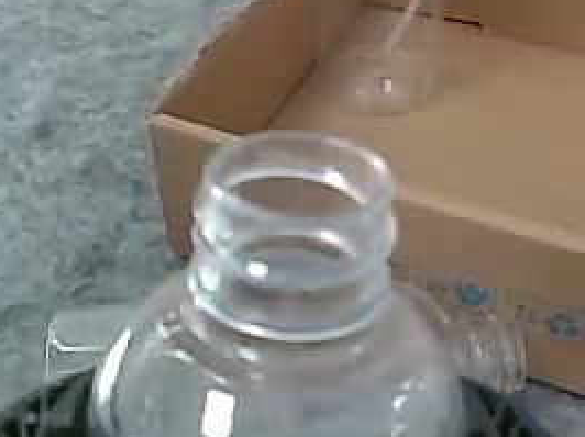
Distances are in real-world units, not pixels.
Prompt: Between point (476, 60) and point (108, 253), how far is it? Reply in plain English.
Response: Best guess: 15.7 centimetres.

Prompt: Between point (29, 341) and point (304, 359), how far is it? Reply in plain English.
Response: Best guess: 19.5 centimetres.

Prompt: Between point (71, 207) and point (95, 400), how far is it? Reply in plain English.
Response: Best guess: 21.5 centimetres.

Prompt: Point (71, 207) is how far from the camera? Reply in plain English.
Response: The camera is 32.6 centimetres from point (71, 207).

